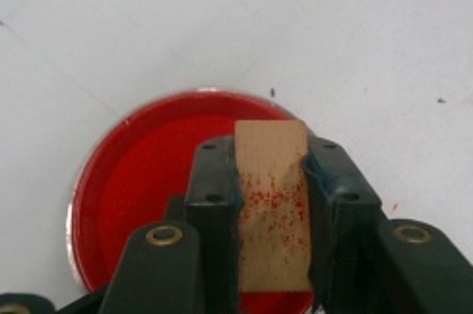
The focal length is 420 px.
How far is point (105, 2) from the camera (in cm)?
14.7
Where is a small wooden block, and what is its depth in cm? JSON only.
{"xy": [270, 140], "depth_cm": 9.9}
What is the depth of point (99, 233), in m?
0.118
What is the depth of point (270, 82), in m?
0.140
